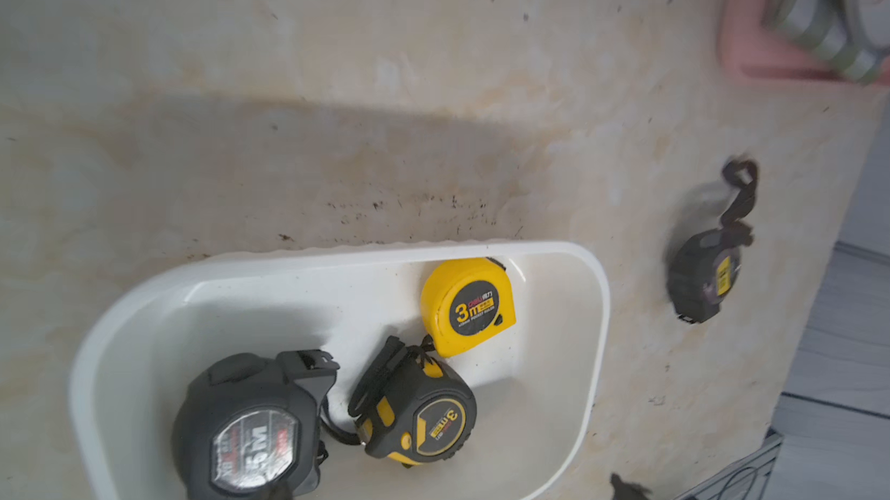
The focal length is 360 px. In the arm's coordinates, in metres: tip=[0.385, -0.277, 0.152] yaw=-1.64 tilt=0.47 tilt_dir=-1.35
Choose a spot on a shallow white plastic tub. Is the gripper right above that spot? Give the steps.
Shallow white plastic tub: at (329, 300)
Going straight down, the gripper lands at: (335, 308)
Gap right in the picture ≈ -0.003 m
Gap up in the picture ≈ 0.005 m
Picture right, in the arm's axes = (cos(yaw), sin(yaw)) = (cos(-1.64), sin(-1.64)) = (-0.069, -0.998)
Picture up, in the arm's axes = (-sin(yaw), cos(yaw)) = (0.998, -0.069)
Move = gap right * picture right + gap up * picture up = -0.003 * (-0.069, -0.998) + 0.005 * (0.998, -0.069) = (0.005, 0.003) m
New position = tip + move = (0.385, -0.277) + (0.005, 0.003) = (0.390, -0.274) m
Length of the move = sqrt(0.005^2 + 0.003^2) = 0.006 m
Lined up (within 0.02 m)? 0.006 < 0.02, so yes
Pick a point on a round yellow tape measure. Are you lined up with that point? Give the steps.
Round yellow tape measure: at (468, 293)
Going straight down, the gripper lands at: (335, 308)
Gap right in the picture ≈ 0.072 m
Gap up in the picture ≈ 0.006 m
Picture right, in the arm's axes = (cos(yaw), sin(yaw)) = (cos(-1.64), sin(-1.64)) = (-0.069, -0.998)
Picture up, in the arm's axes = (-sin(yaw), cos(yaw)) = (0.998, -0.069)
Move = gap right * picture right + gap up * picture up = 0.072 * (-0.069, -0.998) + 0.006 * (0.998, -0.069) = (0.001, -0.072) m
New position = tip + move = (0.385, -0.277) + (0.001, -0.072) = (0.386, -0.349) m
Length of the move = sqrt(0.001^2 + (-0.072)^2) = 0.072 m
Lined up (within 0.02 m)? 0.072 >= 0.02, so no
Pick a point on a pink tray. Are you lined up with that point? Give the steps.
Pink tray: at (759, 56)
Going straight down, the gripper lands at: (335, 308)
Gap right in the picture ≈ 0.332 m
Gap up in the picture ≈ 0.145 m
Picture right, in the arm's axes = (cos(yaw), sin(yaw)) = (cos(-1.64), sin(-1.64)) = (-0.069, -0.998)
Picture up, in the arm's axes = (-sin(yaw), cos(yaw)) = (0.998, -0.069)
Move = gap right * picture right + gap up * picture up = 0.332 * (-0.069, -0.998) + 0.145 * (0.998, -0.069) = (0.122, -0.341) m
New position = tip + move = (0.385, -0.277) + (0.122, -0.341) = (0.507, -0.618) m
Length of the move = sqrt(0.122^2 + (-0.341)^2) = 0.362 m
Lined up (within 0.02 m)? 0.362 >= 0.02, so no
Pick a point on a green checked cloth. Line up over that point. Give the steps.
Green checked cloth: at (802, 16)
Going straight down, the gripper lands at: (335, 308)
Gap right in the picture ≈ 0.340 m
Gap up in the picture ≈ 0.166 m
Picture right, in the arm's axes = (cos(yaw), sin(yaw)) = (cos(-1.64), sin(-1.64)) = (-0.069, -0.998)
Picture up, in the arm's axes = (-sin(yaw), cos(yaw)) = (0.998, -0.069)
Move = gap right * picture right + gap up * picture up = 0.340 * (-0.069, -0.998) + 0.166 * (0.998, -0.069) = (0.142, -0.351) m
New position = tip + move = (0.385, -0.277) + (0.142, -0.351) = (0.527, -0.628) m
Length of the move = sqrt(0.142^2 + (-0.351)^2) = 0.379 m
Lined up already (within 0.02 m)? 0.379 >= 0.02, so no
